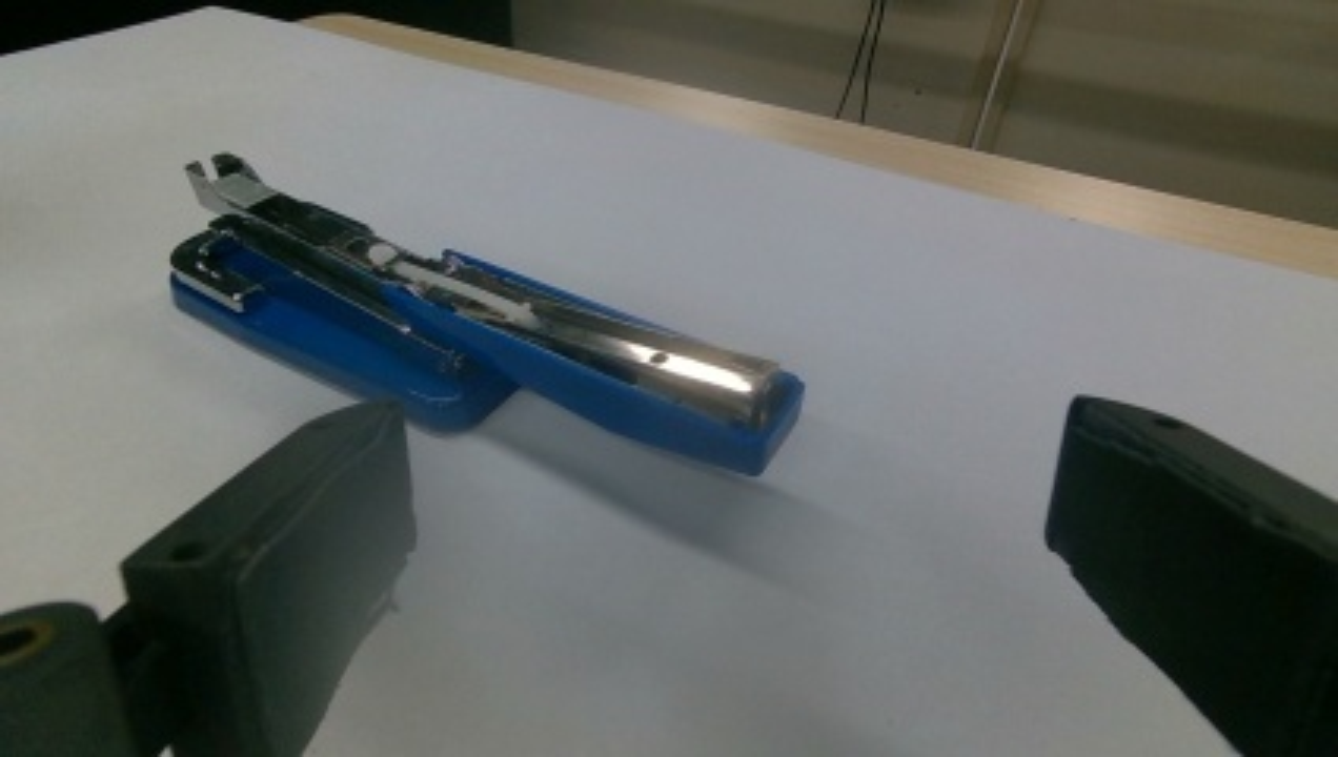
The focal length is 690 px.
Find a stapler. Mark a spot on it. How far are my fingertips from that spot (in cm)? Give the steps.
Where the fingertips would meet: at (721, 430), depth ≈ 11.2 cm
Stapler: at (433, 332), depth ≈ 18.3 cm
Forward = object depth - fingertip depth = 18.3 - 11.2 = 7.1 cm
Right of the fingertips ≈ -7.1 cm
Down from the fingertips ≈ -2.1 cm
Distance = √(forward² + right² + down²) = √(7.1² + (-7.1)² + (-2.1)²) = 10.3 cm
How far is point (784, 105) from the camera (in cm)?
140.8
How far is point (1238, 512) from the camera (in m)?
0.067
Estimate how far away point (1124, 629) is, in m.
0.082
